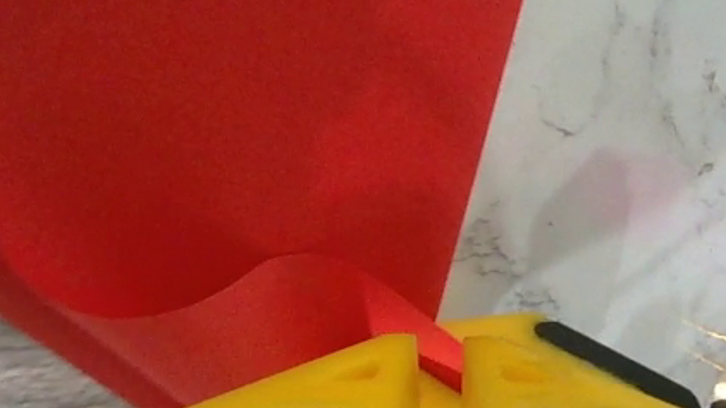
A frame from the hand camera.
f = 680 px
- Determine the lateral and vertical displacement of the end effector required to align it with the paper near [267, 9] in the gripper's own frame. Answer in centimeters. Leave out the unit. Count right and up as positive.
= (-2.8, 4.1)
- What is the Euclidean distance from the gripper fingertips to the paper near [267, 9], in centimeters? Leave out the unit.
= 6.1
